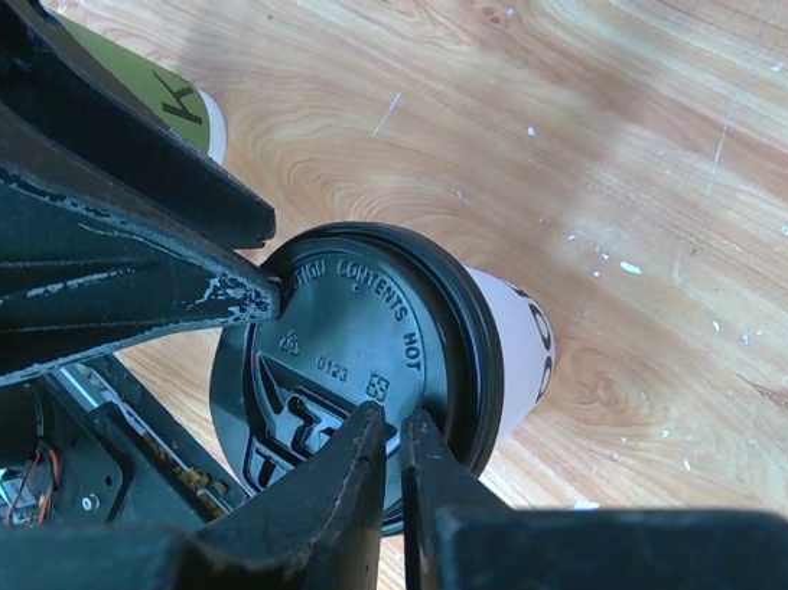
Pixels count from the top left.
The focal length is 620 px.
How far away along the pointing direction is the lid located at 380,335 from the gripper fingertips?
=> 0.021 m
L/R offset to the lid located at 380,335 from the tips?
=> Left: 0.004 m
